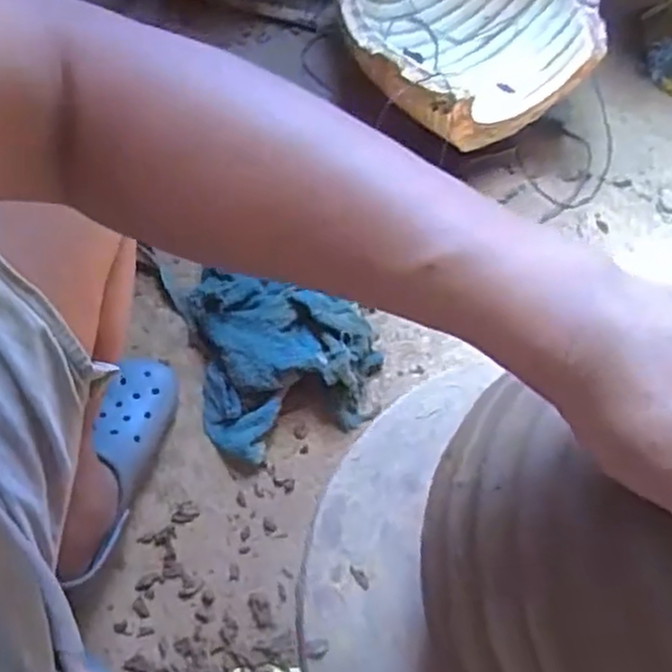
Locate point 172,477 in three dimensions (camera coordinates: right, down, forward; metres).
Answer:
(-0.186, 0.159, 0.773)

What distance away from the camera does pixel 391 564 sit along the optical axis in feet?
1.70

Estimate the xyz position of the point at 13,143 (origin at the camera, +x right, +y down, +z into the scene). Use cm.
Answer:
(-12.7, -7.6, 25.8)

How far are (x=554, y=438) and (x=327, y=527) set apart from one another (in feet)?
0.77

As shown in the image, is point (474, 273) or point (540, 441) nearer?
point (474, 273)

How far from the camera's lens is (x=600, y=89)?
107.1 centimetres

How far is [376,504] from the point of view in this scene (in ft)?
1.75

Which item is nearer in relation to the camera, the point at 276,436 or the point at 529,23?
the point at 276,436

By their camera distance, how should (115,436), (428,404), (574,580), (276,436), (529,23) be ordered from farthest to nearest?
1. (529,23)
2. (276,436)
3. (115,436)
4. (428,404)
5. (574,580)

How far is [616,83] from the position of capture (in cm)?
109.4

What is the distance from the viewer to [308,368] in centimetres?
78.9

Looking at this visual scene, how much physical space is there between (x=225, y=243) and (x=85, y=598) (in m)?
0.56

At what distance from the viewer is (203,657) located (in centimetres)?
71.2

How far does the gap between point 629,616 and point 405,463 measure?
25.0cm

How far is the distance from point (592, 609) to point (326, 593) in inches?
9.10

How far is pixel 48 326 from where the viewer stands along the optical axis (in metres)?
0.46

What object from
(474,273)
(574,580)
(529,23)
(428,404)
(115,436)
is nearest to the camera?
(474,273)

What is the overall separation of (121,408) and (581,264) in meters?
0.56

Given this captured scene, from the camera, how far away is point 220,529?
0.76 metres

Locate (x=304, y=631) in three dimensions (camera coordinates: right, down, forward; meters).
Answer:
(-0.025, 0.202, 0.492)

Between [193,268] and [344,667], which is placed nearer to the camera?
[344,667]

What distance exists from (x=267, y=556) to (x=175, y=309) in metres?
0.30

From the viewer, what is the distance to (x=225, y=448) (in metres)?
0.79
